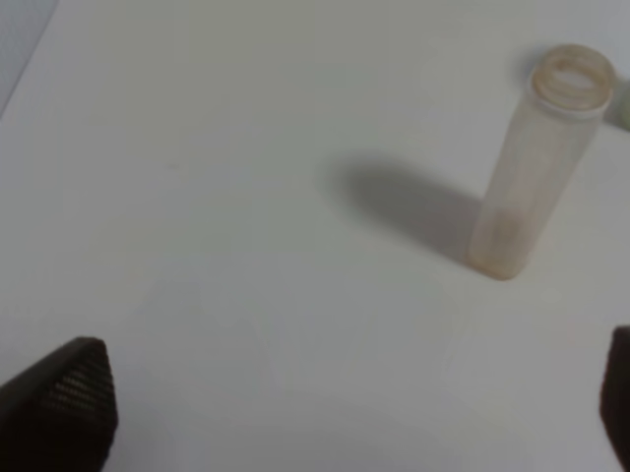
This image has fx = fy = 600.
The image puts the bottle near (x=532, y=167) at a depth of 11.9 inches.
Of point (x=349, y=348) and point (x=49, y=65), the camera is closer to point (x=349, y=348).
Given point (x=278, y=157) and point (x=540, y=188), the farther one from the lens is point (x=278, y=157).
